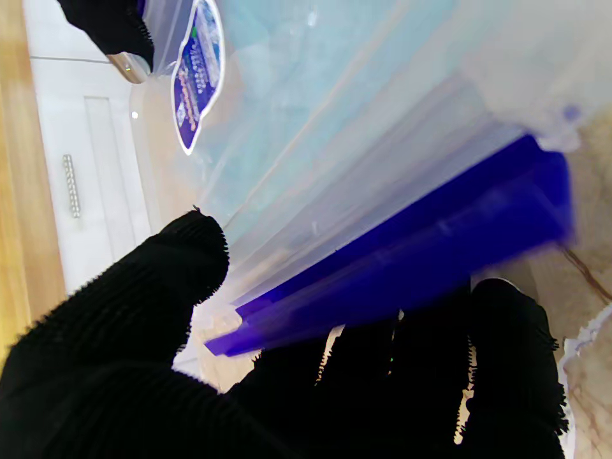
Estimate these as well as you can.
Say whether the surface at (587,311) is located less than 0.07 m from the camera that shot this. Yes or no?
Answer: no
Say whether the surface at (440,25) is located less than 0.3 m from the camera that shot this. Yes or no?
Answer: yes
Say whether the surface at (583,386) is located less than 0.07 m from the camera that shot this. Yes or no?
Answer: no
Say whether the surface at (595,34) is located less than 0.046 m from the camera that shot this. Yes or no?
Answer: no
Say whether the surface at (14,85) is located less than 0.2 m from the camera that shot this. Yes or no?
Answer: no
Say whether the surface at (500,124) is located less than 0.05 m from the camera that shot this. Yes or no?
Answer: no
